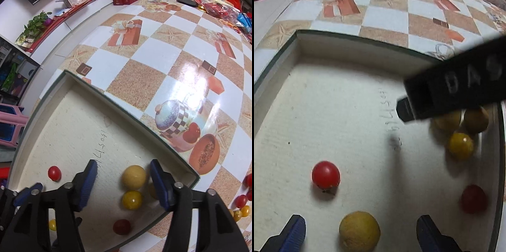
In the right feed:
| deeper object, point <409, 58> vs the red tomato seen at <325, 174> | point <409, 58> |
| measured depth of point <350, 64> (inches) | 7 |
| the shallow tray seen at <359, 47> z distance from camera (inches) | 7 |
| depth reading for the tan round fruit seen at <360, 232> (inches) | 4 |
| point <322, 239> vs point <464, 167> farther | point <464, 167> |
